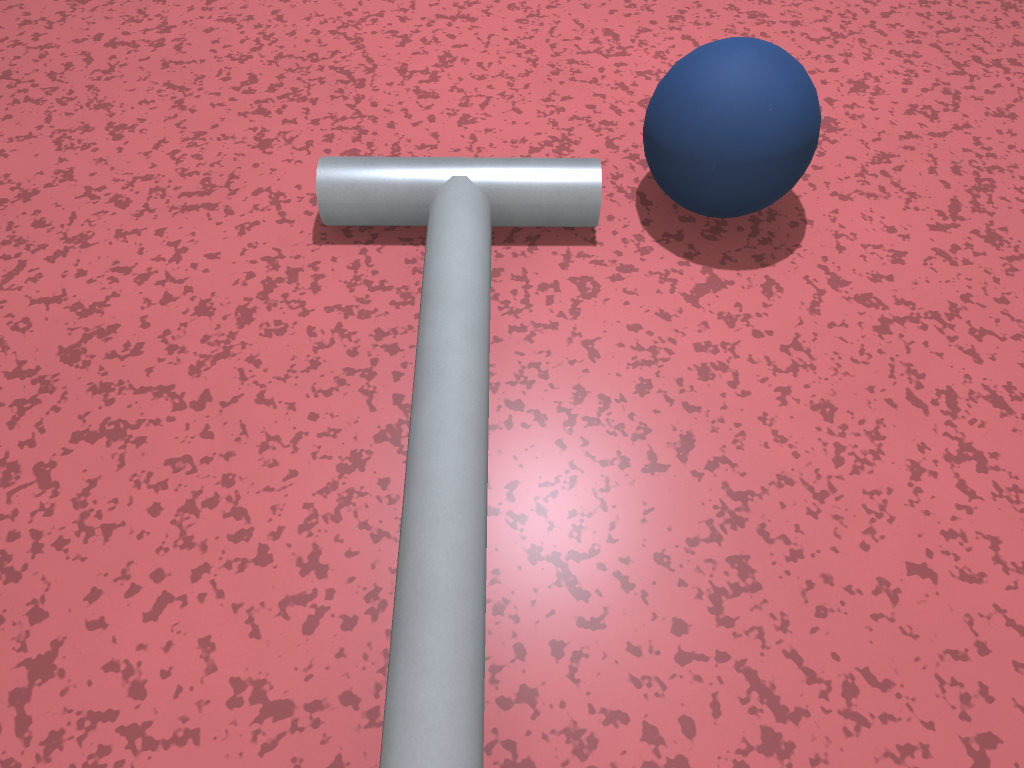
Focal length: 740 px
Is the ball seen at <731, 127> at a shallower depth than the hammer seen at <448, 420>?
Nope.
Say which is nearer to the lens: the point at <389, 691> or the point at <479, 478>.
It's the point at <389, 691>.
Of the two, the point at <411, 656> and the point at <423, 429>, which one is farther back?
The farther one is the point at <423, 429>.
